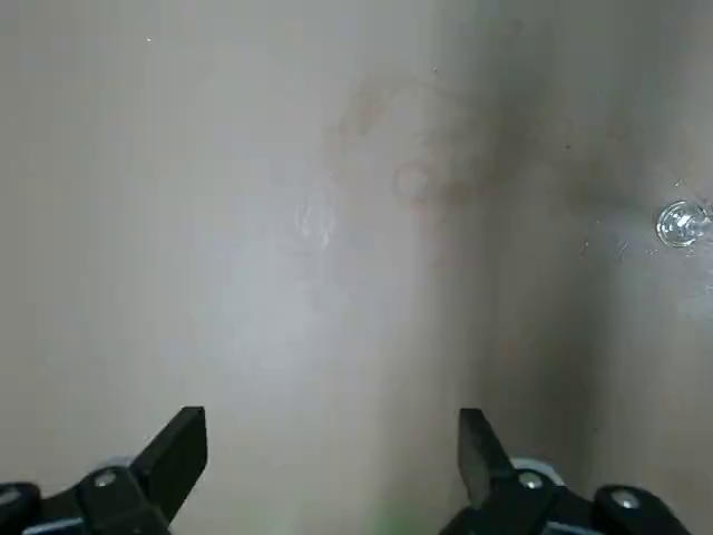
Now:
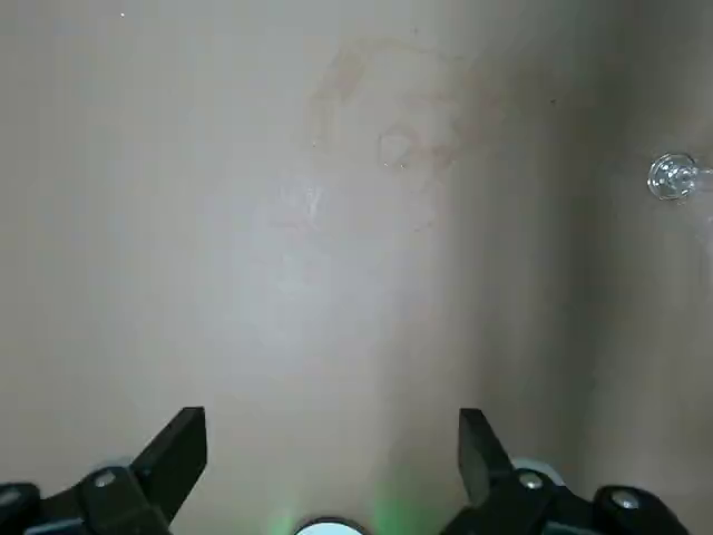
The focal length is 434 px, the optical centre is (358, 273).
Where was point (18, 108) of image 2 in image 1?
[39, 122]
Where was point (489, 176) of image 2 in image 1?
[502, 215]
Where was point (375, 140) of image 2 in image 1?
[392, 174]
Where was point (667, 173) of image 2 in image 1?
[677, 221]
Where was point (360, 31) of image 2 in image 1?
[383, 68]
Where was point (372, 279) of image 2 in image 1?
[381, 309]
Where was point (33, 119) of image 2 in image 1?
[53, 134]
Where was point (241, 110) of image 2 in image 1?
[260, 137]
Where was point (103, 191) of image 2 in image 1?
[116, 207]
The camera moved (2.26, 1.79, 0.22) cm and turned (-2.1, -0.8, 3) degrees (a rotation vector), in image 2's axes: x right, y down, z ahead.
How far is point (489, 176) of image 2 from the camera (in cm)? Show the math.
Match in image 1: (502, 215)
Lens distortion: small
With the camera's turn undone = (502, 215) rotated by (2.1, 0.8, -3) degrees = (506, 191)
Shift in x = 506 - 489 = 17 px
Pixels from centre = 506 - 358 = 148 px
Depth = (focal length * move right - pixels from centre * move ahead) / shift = (434 * 2.26 - 148 * 0.22) / 17 = (980.84 - 32.56) / 17 = 948.28 / 17 = 55.8 cm
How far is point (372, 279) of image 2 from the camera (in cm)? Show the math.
Match in image 1: (381, 309)
Lens distortion: small
With the camera's turn undone = (381, 309) rotated by (2.1, 0.8, -3) degrees = (388, 292)
Shift in x = 388 - 372 = 16 px
Pixels from centre = 388 - 358 = 30 px
Depth = (focal length * move right - pixels from centre * move ahead) / shift = (434 * 2.26 - 30 * 0.22) / 16 = (980.84 - 6.6) / 16 = 974.24 / 16 = 60.9 cm
